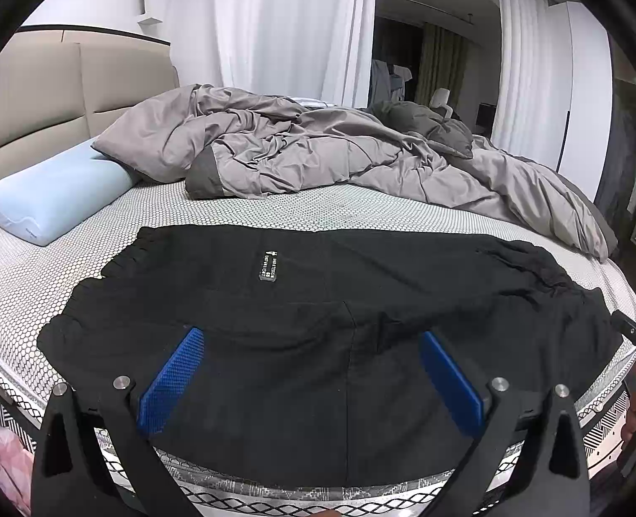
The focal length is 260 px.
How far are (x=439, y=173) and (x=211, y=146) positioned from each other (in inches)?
28.12

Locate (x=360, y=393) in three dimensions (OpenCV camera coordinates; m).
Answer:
(0.041, 0.128, 0.217)

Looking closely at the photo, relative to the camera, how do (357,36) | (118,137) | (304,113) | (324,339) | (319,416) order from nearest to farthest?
(319,416)
(324,339)
(118,137)
(304,113)
(357,36)

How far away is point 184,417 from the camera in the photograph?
0.17 meters

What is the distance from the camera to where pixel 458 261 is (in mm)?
452

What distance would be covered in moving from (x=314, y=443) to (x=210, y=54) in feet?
8.12

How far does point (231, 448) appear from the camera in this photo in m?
0.16

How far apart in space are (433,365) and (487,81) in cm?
471.8

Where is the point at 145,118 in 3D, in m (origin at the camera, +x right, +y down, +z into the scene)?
(-0.567, -0.462, 0.614)

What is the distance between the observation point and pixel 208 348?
0.24 meters

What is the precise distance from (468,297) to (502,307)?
67 mm

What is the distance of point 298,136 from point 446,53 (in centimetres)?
418.0

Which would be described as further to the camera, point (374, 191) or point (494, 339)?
point (374, 191)

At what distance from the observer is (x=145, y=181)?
0.73m

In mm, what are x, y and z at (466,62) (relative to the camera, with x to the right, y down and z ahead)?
(2507, -3214, 2787)

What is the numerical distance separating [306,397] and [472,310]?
0.841 ft

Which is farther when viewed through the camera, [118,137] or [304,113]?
[304,113]

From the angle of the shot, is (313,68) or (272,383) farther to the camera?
(313,68)

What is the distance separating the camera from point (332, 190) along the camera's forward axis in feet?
2.50

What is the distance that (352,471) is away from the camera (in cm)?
15.1

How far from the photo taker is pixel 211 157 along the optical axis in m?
0.65

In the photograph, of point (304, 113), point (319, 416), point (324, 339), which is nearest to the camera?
point (319, 416)

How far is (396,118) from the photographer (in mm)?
909
